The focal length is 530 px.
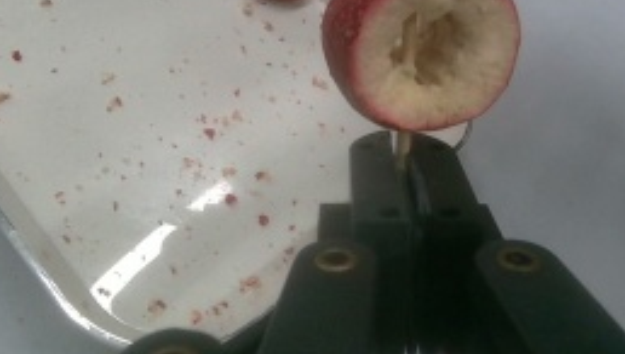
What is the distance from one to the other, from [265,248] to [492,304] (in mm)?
94

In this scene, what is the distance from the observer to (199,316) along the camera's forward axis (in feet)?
0.448

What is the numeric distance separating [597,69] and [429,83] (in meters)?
0.236

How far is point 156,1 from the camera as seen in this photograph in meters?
0.183

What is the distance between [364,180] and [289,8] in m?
0.133

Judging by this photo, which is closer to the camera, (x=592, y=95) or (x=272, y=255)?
(x=272, y=255)

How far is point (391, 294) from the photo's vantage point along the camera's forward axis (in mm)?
78

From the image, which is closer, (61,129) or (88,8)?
(61,129)

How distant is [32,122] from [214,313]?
0.234ft

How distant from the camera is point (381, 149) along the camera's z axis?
0.351 ft

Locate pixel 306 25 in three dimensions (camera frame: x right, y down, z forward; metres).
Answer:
(-0.002, -0.060, 0.204)

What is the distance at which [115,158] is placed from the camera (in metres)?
0.149

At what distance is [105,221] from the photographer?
0.140m

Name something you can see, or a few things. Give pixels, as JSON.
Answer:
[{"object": "cored red fruit", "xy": [422, 35]}]

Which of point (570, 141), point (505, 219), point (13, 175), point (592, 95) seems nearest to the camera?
point (13, 175)

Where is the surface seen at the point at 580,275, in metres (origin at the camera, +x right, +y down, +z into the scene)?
(0.100, 0.037, 0.193)

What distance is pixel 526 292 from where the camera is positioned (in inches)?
2.49

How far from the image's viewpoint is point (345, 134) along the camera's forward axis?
18.2 centimetres
